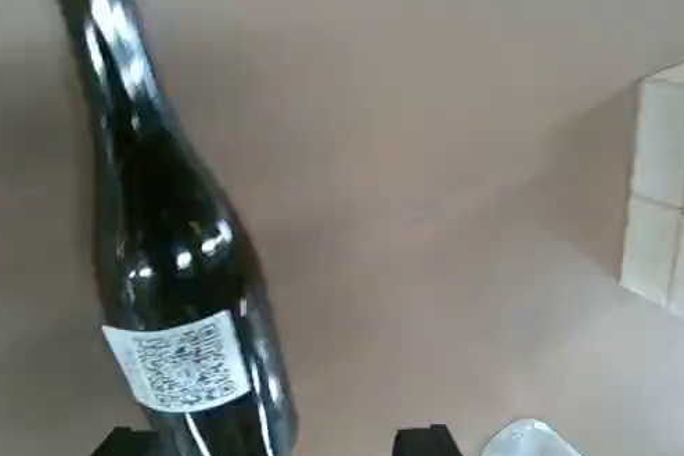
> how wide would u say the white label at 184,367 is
Approximately 59 millimeters
